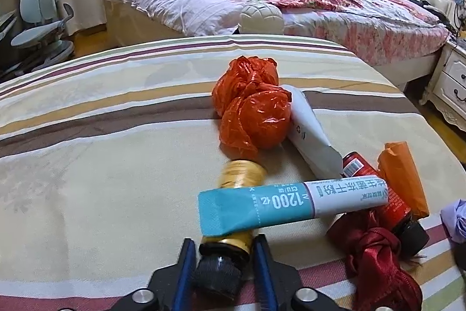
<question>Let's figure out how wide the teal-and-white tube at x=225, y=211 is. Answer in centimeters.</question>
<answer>approx. 1.7 centimeters</answer>
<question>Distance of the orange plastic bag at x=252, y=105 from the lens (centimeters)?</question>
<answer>approx. 15.0 centimeters</answer>
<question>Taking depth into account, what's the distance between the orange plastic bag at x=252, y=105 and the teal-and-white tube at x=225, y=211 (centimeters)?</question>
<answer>approx. 7.3 centimeters</answer>
